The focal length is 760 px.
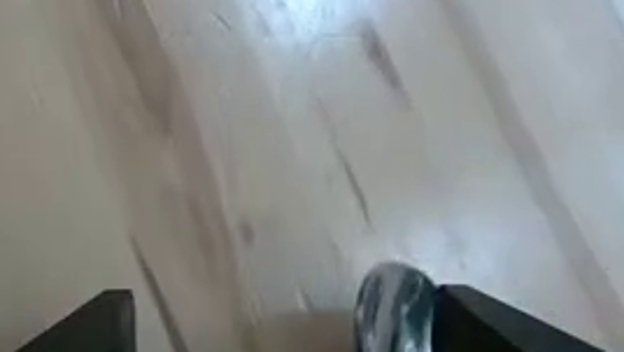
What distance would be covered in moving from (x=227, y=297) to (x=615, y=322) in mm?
120

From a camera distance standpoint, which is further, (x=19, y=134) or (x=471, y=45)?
(x=471, y=45)

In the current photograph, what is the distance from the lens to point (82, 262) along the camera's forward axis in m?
0.112

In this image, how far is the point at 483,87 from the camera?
8.22 inches

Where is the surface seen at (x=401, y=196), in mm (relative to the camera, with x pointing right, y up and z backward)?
(19, -5, -168)

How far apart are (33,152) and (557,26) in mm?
189

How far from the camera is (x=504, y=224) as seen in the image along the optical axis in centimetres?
18.9

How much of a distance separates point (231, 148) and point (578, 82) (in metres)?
0.144

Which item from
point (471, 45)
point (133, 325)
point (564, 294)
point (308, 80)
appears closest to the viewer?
point (133, 325)

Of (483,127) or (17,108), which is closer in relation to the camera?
(17,108)

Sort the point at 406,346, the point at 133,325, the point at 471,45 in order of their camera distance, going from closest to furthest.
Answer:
the point at 133,325
the point at 406,346
the point at 471,45

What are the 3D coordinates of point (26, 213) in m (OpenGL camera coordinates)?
(-0.043, -0.006, -0.110)

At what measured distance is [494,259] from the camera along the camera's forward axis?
0.593ft

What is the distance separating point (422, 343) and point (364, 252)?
1.27 inches

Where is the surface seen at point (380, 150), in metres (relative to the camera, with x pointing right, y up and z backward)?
(0.014, 0.005, -0.170)

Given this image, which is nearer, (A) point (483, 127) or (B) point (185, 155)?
(B) point (185, 155)

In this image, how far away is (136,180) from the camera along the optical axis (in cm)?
12.5

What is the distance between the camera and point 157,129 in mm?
132

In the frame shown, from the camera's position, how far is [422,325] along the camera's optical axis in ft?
0.410

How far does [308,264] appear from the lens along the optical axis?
14.2 cm

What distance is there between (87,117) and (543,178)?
5.15 inches

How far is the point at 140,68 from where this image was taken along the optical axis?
0.135 metres
